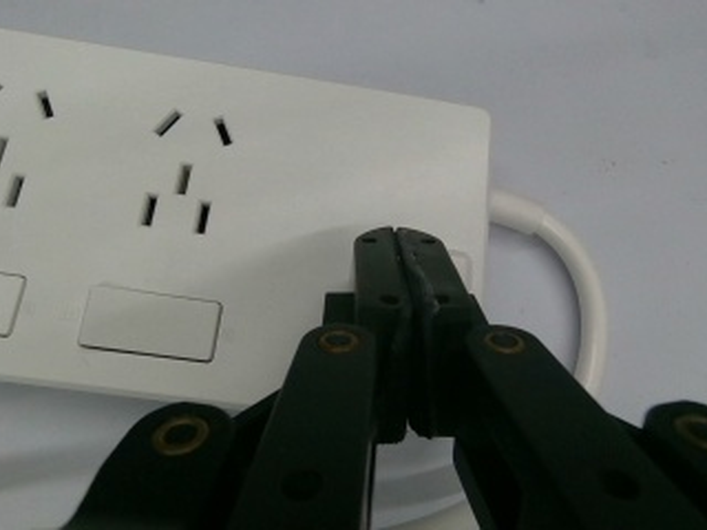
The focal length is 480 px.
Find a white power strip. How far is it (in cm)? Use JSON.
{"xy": [140, 193], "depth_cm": 11.5}
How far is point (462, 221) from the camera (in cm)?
12.2
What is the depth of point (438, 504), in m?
0.127
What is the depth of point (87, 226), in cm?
11.2
